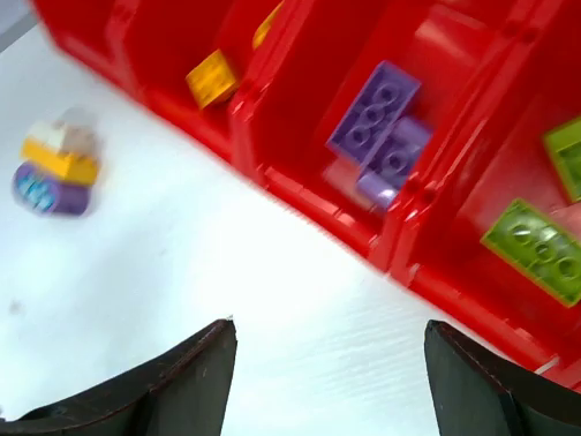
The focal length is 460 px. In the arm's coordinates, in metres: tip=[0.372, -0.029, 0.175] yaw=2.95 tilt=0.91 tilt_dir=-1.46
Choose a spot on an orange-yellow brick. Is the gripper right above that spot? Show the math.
Orange-yellow brick: at (211, 77)
Spot straight below the gripper: (413, 298)
Error right in the image ≈ -0.154 m
Error up in the image ≈ 0.164 m
Image right, in the arm's axes = (cos(yaw), sin(yaw)) = (cos(2.95), sin(2.95)) = (-0.982, 0.190)
Image up, in the arm's axes = (-sin(yaw), cos(yaw)) = (-0.190, -0.982)
Move = error right × image right + error up × image up = -0.154 × (-0.982, 0.190) + 0.164 × (-0.190, -0.982) = (0.120, -0.190) m
New position = tip + move = (0.372, -0.029) + (0.120, -0.190) = (0.492, -0.219) m
Length of the move = √(0.120² + (-0.190)²) = 0.225 m
Lined up (within 0.02 m)? 0.225 ≥ 0.02, so no
